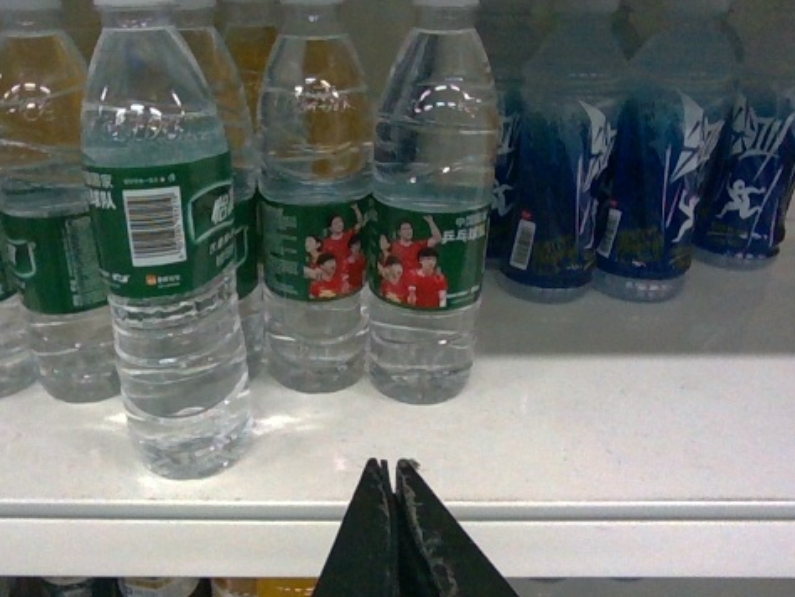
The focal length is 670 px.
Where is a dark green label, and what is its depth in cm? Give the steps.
Pixel: (161, 218)
Edge pixels: (96, 234), (233, 221)
Size in pixels = sqrt((233 - 96)**2 + (234 - 221)**2) = 138 px
Actual size ~ 5.7 cm
Distance from the camera = focal length * actual size / size in pixels = 670 * 5.7 / 138 = 27.7 cm
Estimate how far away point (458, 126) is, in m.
0.314
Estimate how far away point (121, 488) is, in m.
0.323
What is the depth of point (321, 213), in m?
0.339
